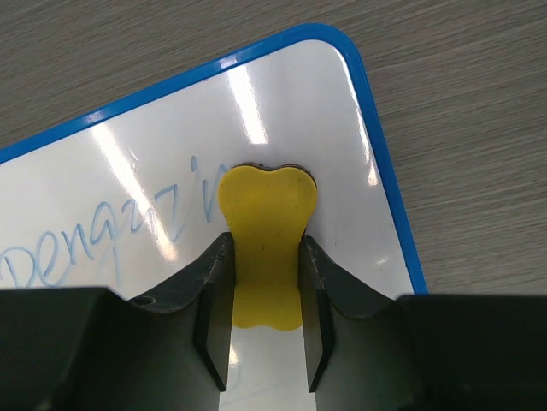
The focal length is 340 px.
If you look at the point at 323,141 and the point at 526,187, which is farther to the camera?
the point at 526,187

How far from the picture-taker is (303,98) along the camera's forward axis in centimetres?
13.9

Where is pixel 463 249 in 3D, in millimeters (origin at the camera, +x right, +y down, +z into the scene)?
(117, 27, 205)

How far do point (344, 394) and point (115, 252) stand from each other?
0.13 m

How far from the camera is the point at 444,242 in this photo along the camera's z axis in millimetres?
208

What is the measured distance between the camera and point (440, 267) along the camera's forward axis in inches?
8.15

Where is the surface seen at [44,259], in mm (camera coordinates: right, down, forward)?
(-113, 27, 162)

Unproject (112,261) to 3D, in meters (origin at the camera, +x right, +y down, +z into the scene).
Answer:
(-0.078, 0.027, 0.160)

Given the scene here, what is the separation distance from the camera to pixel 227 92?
14.0 cm

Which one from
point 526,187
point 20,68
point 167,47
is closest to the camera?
point 526,187

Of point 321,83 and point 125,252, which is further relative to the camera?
point 125,252

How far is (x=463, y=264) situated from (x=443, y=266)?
0.039 feet

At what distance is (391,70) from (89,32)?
0.26m

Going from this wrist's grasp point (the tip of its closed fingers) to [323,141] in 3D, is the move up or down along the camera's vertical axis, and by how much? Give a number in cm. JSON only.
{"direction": "up", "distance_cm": 4.5}

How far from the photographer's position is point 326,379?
8.6 cm

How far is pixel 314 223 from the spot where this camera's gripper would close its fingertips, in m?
0.02

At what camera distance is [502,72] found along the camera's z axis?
8.31 inches

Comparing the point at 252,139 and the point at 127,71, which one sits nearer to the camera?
the point at 252,139

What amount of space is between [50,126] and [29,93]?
41 mm

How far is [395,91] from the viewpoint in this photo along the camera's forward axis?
22.5 centimetres

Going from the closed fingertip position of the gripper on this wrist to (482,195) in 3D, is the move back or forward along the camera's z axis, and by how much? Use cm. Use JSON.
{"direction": "forward", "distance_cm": 5.7}

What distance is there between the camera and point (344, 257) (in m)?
0.16

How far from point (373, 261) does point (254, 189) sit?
0.07m

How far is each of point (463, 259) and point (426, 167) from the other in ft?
0.20

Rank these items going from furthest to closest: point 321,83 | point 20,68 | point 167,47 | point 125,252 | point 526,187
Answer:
point 20,68 → point 167,47 → point 526,187 → point 125,252 → point 321,83

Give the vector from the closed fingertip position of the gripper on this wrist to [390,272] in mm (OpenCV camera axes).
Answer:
(60, 16, 17)

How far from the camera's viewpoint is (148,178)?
14.8 cm
